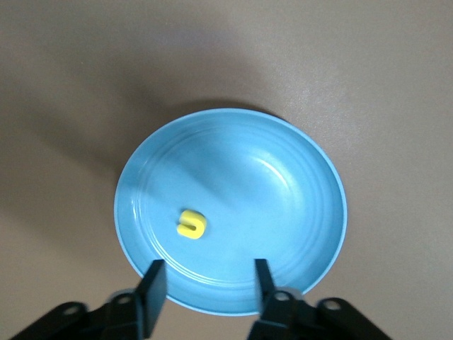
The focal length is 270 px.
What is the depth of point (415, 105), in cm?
21.9
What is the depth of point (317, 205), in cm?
23.7
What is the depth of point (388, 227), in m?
0.254
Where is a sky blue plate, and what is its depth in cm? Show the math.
Pixel: (266, 189)
Edges: (125, 253), (334, 168)
Apparent span = sqrt((334 - 125)^2 + (253 - 168)^2) = 226 px
Physical span: about 19.4 cm
Depth = focal length * physical span / apparent span = 270 * 19.4 / 226 = 23.2 cm
